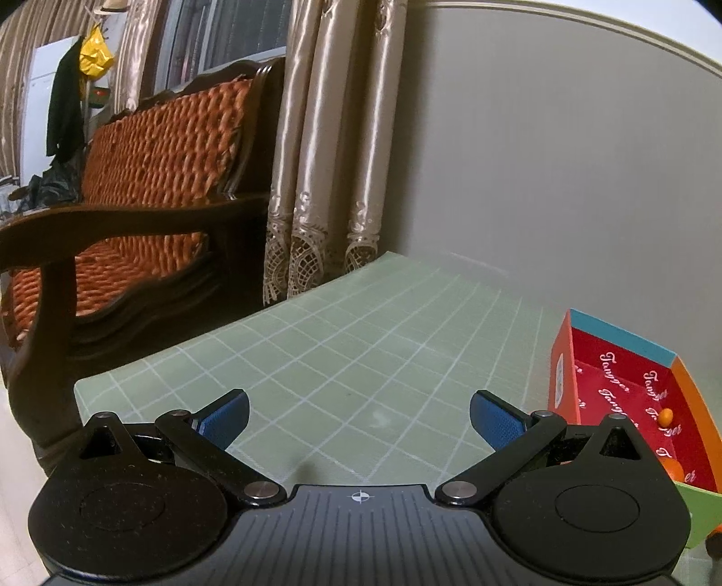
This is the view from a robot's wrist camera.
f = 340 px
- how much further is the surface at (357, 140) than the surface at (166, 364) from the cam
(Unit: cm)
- 31.4 cm
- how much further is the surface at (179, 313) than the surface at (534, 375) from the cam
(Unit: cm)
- 28.0 cm
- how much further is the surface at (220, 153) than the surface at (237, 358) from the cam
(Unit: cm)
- 33.7 cm
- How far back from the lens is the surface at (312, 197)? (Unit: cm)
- 53.0 cm
